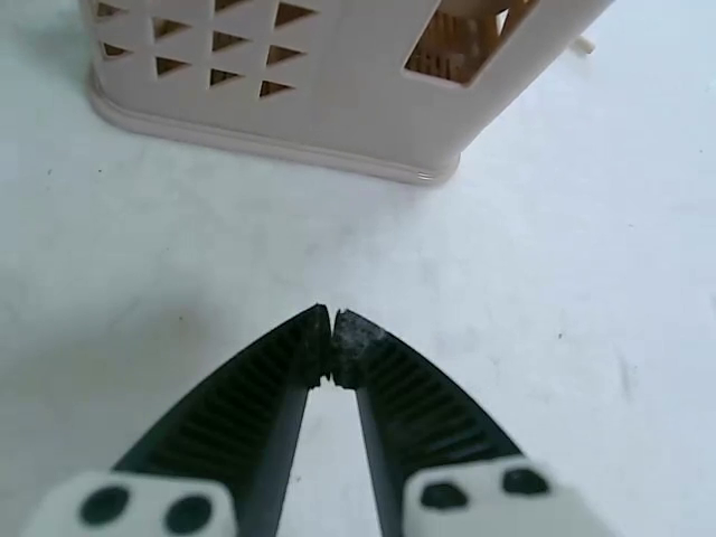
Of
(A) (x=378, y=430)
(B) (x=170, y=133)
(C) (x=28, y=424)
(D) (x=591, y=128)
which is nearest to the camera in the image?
(A) (x=378, y=430)

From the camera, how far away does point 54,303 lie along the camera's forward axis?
16.0 centimetres

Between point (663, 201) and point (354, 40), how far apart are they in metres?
0.203

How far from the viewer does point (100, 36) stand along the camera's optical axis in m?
0.147

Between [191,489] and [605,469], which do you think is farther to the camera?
[605,469]

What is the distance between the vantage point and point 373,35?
5.60 inches

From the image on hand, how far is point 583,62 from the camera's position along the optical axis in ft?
0.968

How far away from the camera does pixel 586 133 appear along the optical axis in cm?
27.0

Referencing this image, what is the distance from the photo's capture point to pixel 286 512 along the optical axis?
0.511 feet

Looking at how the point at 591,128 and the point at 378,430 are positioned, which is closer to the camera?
the point at 378,430

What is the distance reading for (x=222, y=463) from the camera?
84 mm

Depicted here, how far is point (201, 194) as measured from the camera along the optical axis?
0.189 meters

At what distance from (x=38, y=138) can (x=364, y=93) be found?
0.383 ft

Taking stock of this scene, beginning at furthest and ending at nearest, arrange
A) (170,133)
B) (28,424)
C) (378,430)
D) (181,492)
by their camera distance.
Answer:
(170,133) > (28,424) > (378,430) > (181,492)

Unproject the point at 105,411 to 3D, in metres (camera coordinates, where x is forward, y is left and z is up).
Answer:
(0.152, 0.079, -0.043)

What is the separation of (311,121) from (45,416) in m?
0.126

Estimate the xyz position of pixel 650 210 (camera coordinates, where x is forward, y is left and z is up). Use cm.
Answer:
(26.1, -14.4, 3.0)

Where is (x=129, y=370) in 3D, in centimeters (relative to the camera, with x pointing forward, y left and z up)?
(15.9, 7.5, -3.2)

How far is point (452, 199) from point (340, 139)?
61mm

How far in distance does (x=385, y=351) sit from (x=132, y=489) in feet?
0.193

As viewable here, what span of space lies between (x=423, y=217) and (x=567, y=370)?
0.087 m

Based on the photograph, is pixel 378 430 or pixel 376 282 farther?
pixel 376 282

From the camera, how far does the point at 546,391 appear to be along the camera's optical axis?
201 mm
